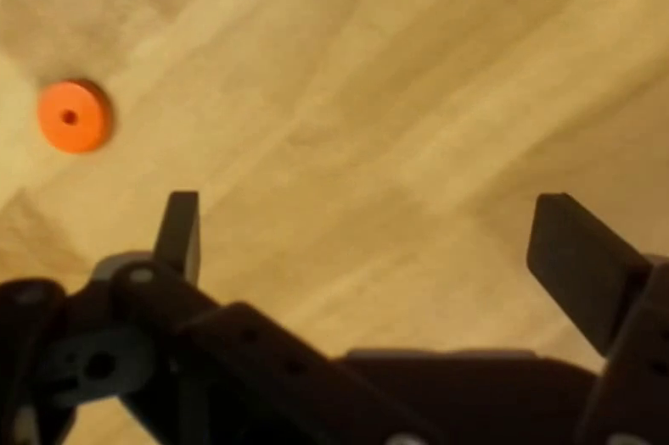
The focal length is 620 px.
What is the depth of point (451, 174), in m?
0.288
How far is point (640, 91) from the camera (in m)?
0.264
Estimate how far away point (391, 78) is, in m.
0.285
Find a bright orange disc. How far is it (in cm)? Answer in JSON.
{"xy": [73, 104], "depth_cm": 31.0}
